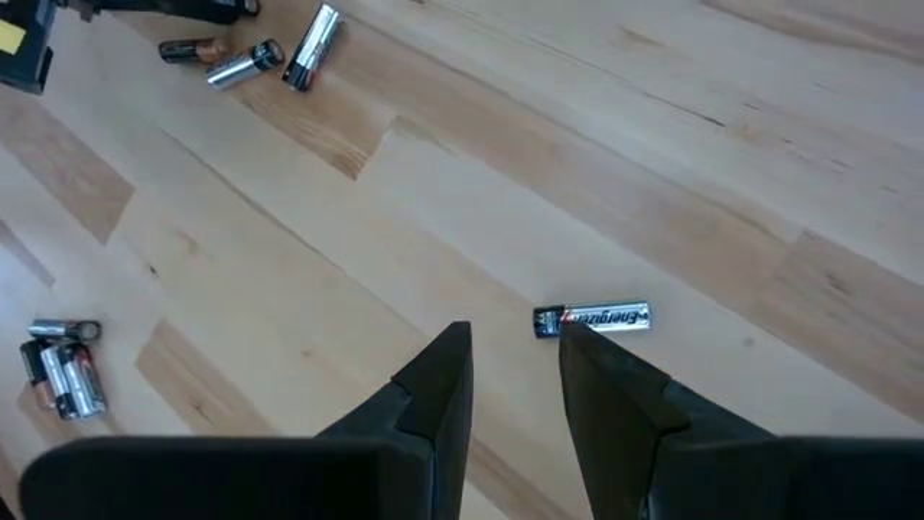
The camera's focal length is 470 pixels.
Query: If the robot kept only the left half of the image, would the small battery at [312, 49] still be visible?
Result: yes
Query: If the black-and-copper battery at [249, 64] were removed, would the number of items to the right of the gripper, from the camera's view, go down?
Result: no
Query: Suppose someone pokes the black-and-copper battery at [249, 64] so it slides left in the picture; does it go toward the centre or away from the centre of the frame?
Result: away from the centre
